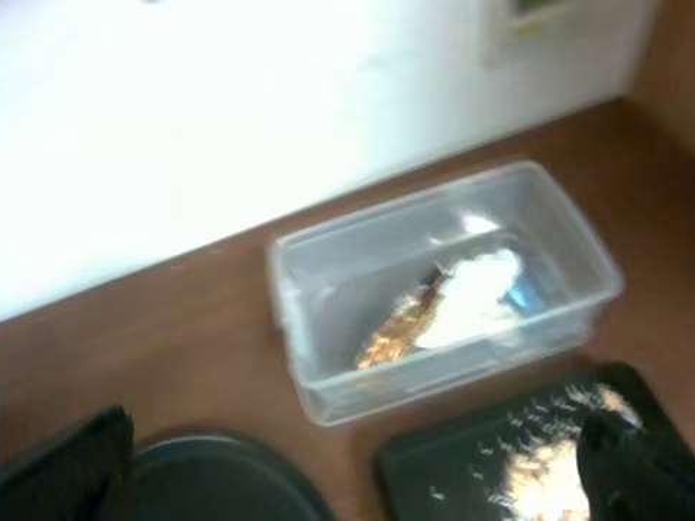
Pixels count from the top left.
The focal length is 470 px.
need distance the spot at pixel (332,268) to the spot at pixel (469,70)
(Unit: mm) 308
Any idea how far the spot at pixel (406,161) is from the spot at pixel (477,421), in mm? 379
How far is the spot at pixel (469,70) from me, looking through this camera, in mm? 596
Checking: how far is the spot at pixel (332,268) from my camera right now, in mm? 589
